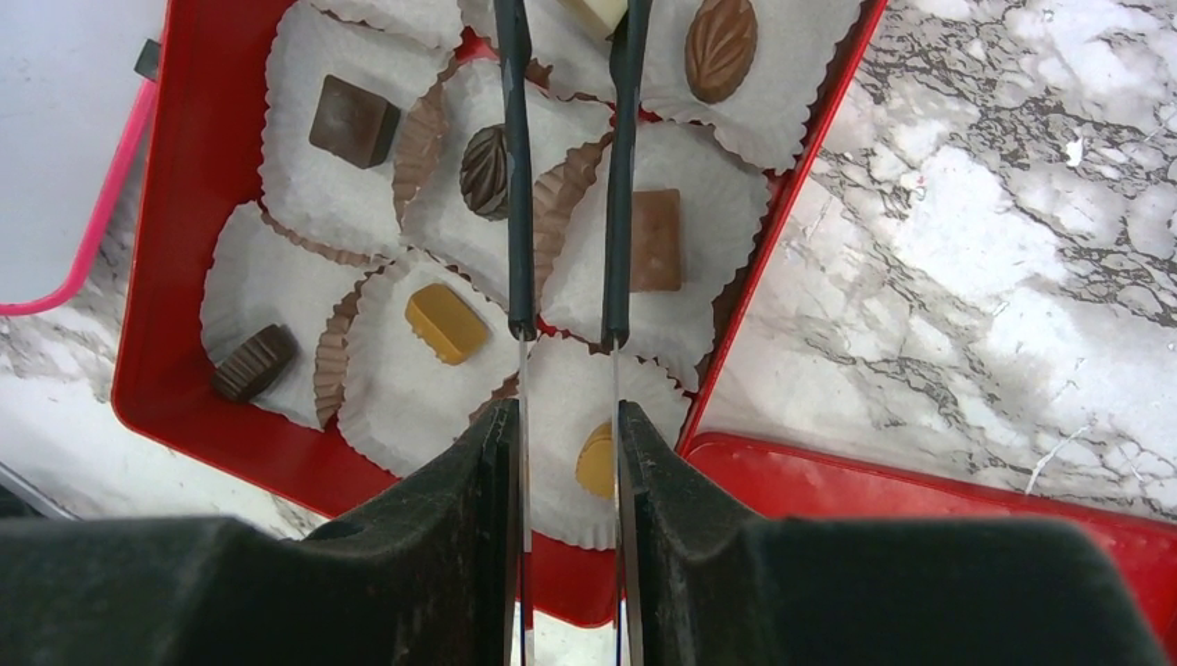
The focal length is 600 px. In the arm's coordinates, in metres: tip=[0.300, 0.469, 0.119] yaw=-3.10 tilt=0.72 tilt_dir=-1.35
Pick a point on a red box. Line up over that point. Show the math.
Red box: at (292, 458)
Going straight down, the gripper lands at: (615, 349)
Offset right in the image ≈ -0.124 m
Offset up in the image ≈ -0.041 m
Image right, in the arm's axes = (cos(yaw), sin(yaw)) = (cos(-3.10), sin(-3.10)) = (-0.999, -0.042)
Image up, in the arm's axes = (-sin(yaw), cos(yaw)) = (0.042, -0.999)
Move = offset right * image right + offset up * image up = -0.124 * (-0.999, -0.042) + (-0.041) * (0.042, -0.999) = (0.122, 0.046) m
Target = tip + move = (0.300, 0.469) + (0.122, 0.046) = (0.422, 0.515) m
Distance to move = sqrt(0.122^2 + 0.046^2) = 0.130 m
Lined up already (within 0.02 m)? 0.130 >= 0.02, so no
